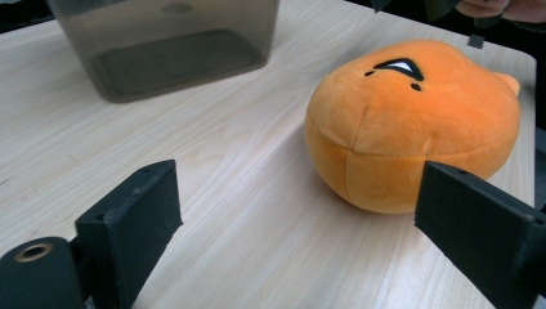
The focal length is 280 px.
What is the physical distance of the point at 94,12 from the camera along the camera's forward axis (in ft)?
0.72

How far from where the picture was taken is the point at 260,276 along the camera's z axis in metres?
0.17

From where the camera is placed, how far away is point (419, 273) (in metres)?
0.18

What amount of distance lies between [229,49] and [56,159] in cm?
19.0

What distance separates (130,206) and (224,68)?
0.27 metres

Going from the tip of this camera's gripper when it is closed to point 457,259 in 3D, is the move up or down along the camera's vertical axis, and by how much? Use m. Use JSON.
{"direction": "down", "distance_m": 0.023}

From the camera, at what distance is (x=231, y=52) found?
1.000 feet

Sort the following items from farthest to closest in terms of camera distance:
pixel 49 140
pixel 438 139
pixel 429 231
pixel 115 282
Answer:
pixel 49 140
pixel 438 139
pixel 429 231
pixel 115 282

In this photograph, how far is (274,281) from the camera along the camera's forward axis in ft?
0.57

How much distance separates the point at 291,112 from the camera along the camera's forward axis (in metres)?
0.29

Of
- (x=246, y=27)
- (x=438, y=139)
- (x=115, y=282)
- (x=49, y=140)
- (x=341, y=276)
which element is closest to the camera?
(x=115, y=282)

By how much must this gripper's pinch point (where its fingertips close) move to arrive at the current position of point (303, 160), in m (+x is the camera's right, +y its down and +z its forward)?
(0.017, -0.003, 0.130)

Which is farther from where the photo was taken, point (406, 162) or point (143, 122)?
point (143, 122)

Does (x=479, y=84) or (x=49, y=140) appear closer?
(x=479, y=84)

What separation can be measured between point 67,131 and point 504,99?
0.33 m

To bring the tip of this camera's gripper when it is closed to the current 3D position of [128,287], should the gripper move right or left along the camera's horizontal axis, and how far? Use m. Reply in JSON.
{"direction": "left", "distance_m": 0.043}

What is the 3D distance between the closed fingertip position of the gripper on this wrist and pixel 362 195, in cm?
7.2

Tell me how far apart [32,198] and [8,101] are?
140 millimetres

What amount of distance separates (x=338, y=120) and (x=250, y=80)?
0.19m

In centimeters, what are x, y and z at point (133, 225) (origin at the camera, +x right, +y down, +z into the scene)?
(-3.4, 1.7, 6.7)

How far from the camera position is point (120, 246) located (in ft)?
0.20

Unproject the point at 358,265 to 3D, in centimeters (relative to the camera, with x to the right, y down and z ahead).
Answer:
(5.6, 7.3, 18.3)

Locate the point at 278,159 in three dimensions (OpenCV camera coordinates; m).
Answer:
(0.005, 0.004, 0.243)

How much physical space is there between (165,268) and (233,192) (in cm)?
7.0

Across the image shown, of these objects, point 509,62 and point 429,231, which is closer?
point 429,231

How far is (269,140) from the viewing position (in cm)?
25.7

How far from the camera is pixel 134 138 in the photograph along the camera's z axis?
0.815 ft
